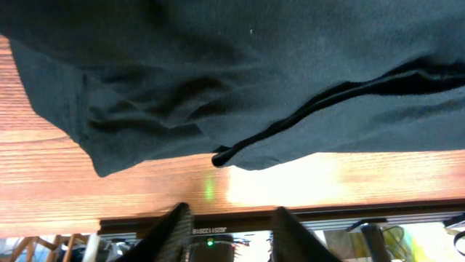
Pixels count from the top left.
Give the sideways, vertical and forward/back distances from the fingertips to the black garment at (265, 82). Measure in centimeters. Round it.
right 2 cm, up 4 cm, forward 5 cm
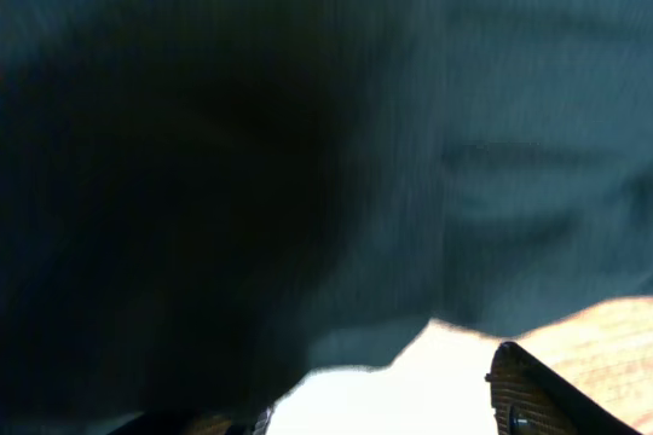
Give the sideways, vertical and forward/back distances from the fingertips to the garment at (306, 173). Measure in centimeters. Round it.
left 2 cm, up 3 cm, forward 4 cm
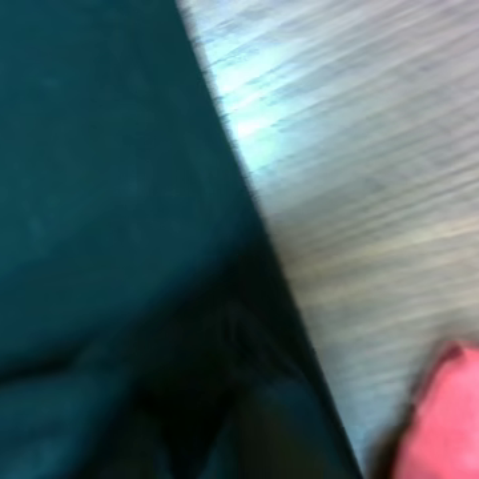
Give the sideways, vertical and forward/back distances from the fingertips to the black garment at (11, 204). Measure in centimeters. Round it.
left 7 cm, up 1 cm, forward 9 cm
